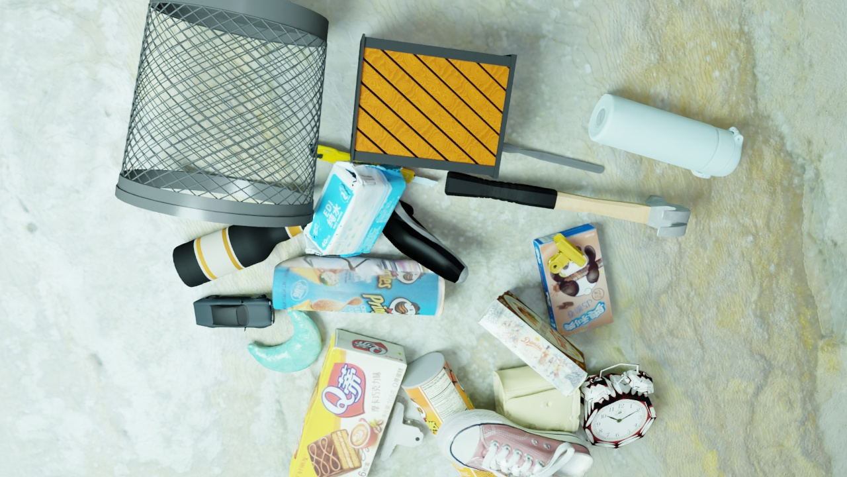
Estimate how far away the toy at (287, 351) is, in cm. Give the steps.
Opposite edges: (262, 365), (313, 321)
Actual span parallel to the image plane ≈ 9.6 cm
Apparent span = √((313 − 262)² + (365 − 321)²) = 67 px
Focal length ≈ 610 px
Distance from the camera = focal length × actual span / apparent span = 610 × 9.6 / 67 = 87.4 cm
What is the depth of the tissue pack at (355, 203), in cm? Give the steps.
Opposite edges: (375, 165), (335, 255)
Actual span parallel to the image plane ≈ 12.5 cm
Apparent span = √((375 − 335)² + (255 − 165)²) = 98 px
Distance from the camera = focal length × actual span / apparent span = 610 × 12.5 / 98 = 77.8 cm
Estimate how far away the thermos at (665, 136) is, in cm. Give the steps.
Opposite edges: (590, 117), (740, 158)
Actual span parallel to the image plane ≈ 21.4 cm
Apparent span = √((740 − 590)² + (158 − 117)²) = 156 px
Distance from the camera = focal length × actual span / apparent span = 610 × 21.4 / 156 = 83.7 cm
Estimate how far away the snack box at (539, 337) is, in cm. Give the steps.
Opposite edges: (490, 304), (583, 381)
Actual span parallel to the image plane ≈ 16.2 cm
Apparent span = √((583 − 490)² + (381 − 304)²) = 121 px
Distance from the camera = focal length × actual span / apparent span = 610 × 16.2 / 121 = 81.7 cm
